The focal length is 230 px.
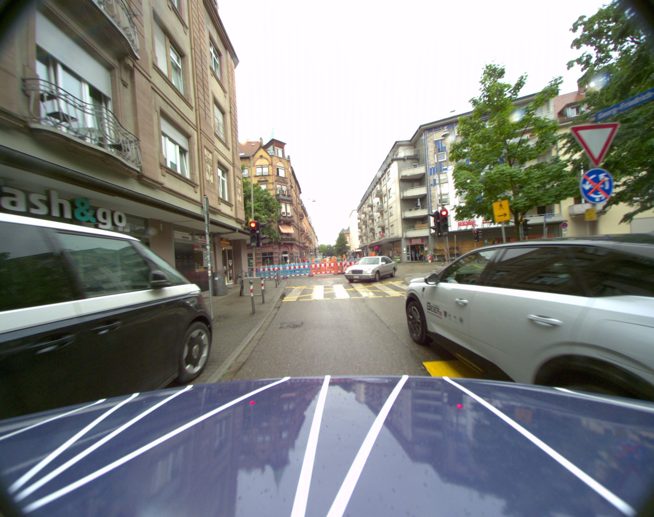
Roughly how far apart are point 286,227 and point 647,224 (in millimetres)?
40894

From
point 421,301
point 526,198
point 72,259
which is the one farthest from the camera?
point 526,198

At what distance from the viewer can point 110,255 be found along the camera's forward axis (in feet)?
6.98

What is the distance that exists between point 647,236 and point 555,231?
22.1 ft

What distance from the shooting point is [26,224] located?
14.8ft

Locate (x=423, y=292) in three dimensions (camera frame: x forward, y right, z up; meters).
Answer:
(3.69, 1.53, -0.50)

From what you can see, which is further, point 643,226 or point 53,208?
point 643,226

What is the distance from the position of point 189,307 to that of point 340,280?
13.0m

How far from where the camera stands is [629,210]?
8.40 meters

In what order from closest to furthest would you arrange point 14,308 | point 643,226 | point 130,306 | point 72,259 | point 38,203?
point 14,308
point 72,259
point 130,306
point 38,203
point 643,226

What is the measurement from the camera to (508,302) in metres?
2.34

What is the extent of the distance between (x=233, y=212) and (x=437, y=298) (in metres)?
14.0

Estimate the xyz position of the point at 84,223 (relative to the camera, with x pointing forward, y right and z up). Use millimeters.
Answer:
(4775, -5072, 785)

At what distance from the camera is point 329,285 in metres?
13.5

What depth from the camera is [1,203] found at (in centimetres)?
356

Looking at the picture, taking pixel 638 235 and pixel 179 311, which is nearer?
pixel 179 311

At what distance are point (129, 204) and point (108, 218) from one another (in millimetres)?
640

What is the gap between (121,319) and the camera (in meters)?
2.01

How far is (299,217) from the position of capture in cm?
5044

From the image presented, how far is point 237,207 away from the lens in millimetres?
14654

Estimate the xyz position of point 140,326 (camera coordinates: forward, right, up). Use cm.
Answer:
(216, -177, -62)

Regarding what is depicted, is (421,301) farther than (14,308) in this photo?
Yes

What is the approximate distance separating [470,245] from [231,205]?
2718 centimetres
